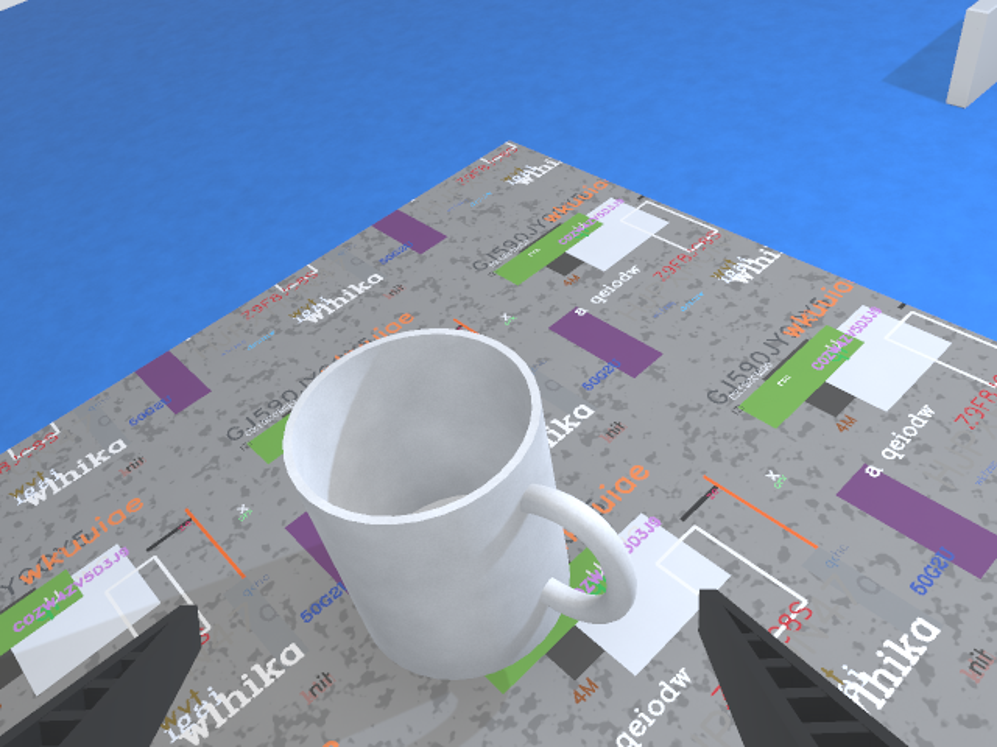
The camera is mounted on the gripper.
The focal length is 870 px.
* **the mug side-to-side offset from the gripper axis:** left 1.6 cm
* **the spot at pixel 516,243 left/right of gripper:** right
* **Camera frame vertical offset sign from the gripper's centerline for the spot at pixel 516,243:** up
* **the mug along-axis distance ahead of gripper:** 19.4 cm
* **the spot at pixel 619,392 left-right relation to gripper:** right
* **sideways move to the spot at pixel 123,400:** left 19.0 cm
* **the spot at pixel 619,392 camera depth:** 41.9 cm
